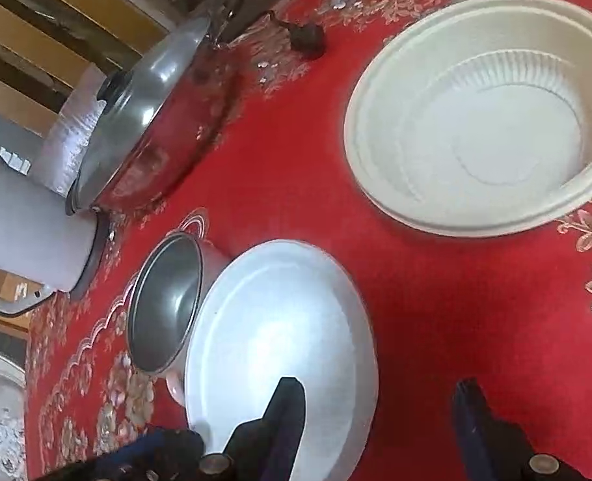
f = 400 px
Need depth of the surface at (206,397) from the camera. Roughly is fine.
21 centimeters
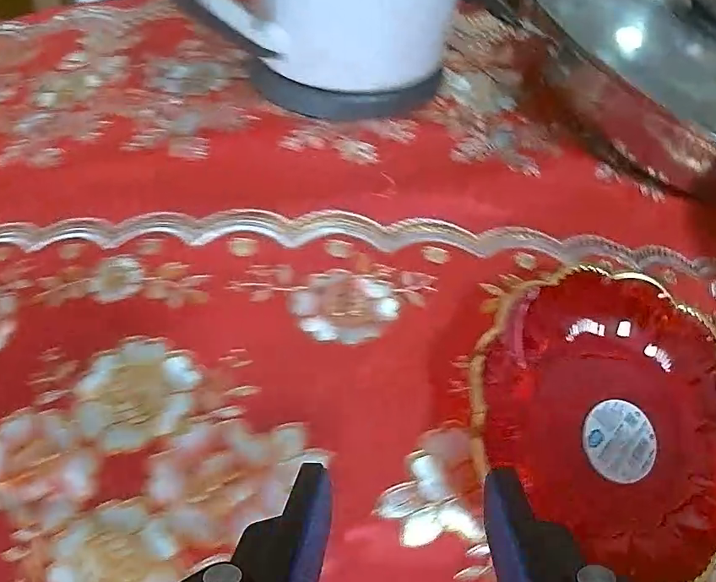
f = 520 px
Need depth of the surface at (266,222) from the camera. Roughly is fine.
27 centimeters
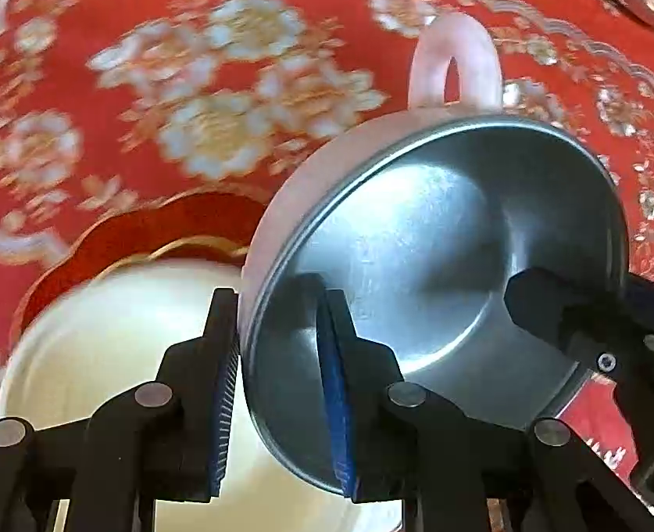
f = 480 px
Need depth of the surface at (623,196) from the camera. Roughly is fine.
32 centimeters
